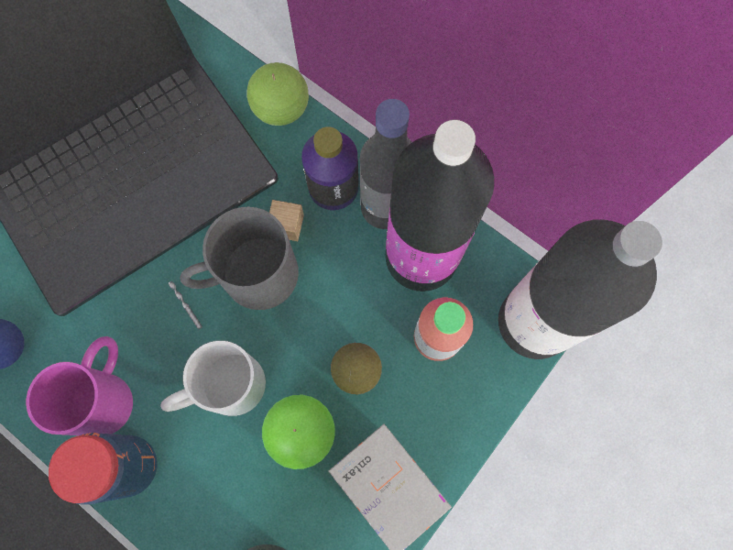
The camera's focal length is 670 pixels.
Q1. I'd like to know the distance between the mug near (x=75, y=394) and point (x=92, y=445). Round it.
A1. 0.16 metres

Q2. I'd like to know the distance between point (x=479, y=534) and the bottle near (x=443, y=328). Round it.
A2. 0.82 metres

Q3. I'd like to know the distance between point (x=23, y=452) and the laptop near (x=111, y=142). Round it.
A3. 0.84 metres

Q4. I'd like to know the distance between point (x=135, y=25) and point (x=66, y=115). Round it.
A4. 0.14 metres

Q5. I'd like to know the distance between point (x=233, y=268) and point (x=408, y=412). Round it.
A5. 0.27 metres

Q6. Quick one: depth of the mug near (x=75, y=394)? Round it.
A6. 0.76 metres

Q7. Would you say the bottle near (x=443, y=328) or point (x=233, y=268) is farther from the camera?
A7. Point (x=233, y=268)

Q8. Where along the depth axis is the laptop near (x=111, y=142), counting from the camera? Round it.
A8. 0.83 metres

